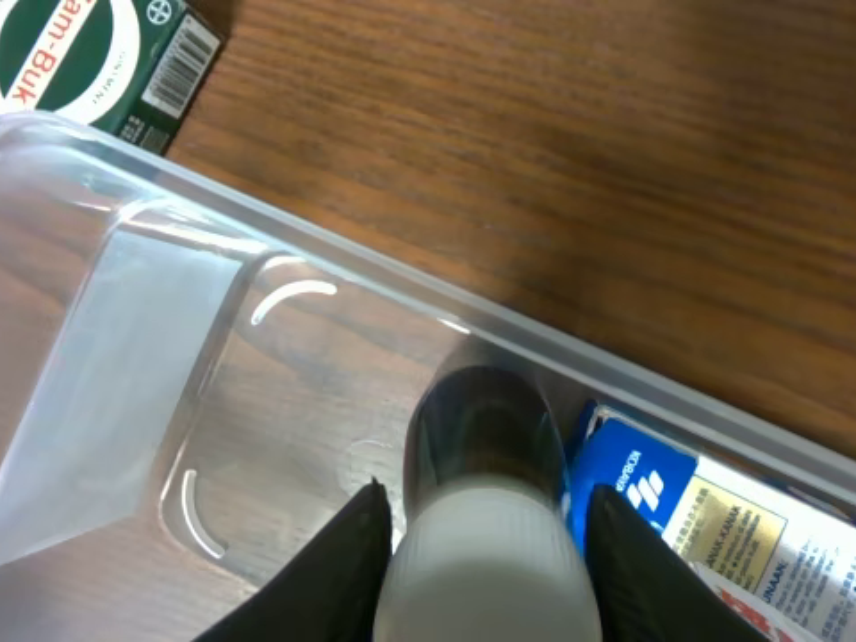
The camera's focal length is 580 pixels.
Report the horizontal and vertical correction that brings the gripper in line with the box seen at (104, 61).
Left 119 mm; up 70 mm

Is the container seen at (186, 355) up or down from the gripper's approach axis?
Down

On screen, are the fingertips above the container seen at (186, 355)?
No

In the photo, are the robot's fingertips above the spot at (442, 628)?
Yes

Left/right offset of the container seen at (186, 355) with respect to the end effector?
Left 105 mm

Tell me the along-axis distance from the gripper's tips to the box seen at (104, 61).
120 mm

